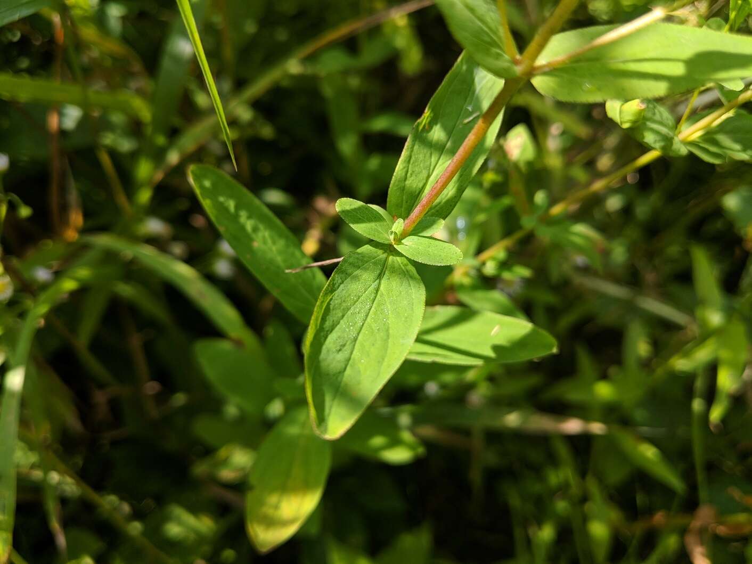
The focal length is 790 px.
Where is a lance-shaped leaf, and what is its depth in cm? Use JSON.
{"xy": [359, 335], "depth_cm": 14.7}
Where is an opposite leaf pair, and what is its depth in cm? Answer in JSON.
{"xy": [393, 233], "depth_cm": 14.7}
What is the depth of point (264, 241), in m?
0.182
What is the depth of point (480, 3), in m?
0.147
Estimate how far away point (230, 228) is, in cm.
17.9
